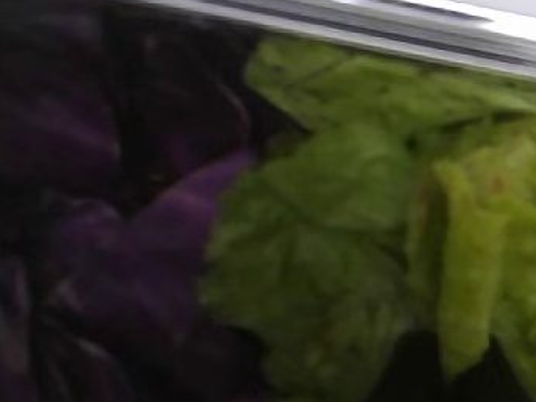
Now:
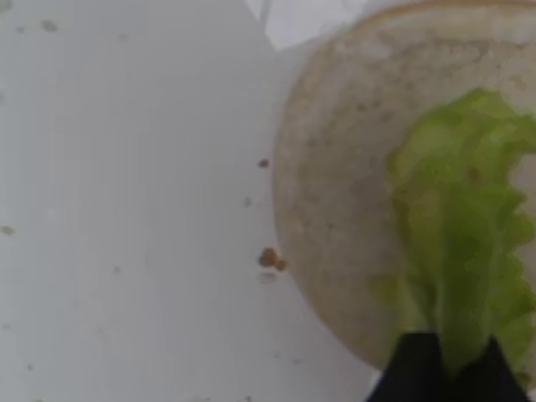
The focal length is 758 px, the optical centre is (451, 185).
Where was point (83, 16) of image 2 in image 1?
out of view
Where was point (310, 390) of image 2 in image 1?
out of view
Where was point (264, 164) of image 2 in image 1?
out of view
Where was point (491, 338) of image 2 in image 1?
on the gripper
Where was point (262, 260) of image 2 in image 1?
out of view
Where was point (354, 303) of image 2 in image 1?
out of view
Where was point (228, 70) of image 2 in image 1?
out of view
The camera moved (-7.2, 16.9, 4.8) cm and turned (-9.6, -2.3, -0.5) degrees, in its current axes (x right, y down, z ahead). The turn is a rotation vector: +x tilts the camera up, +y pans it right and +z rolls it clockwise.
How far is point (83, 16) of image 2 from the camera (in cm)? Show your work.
Match in image 1: out of view, so can't triangulate
Estimated depth ~ 15.5 cm
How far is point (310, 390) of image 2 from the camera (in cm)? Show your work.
Match in image 1: out of view, so can't triangulate
Estimated depth ~ 19.0 cm
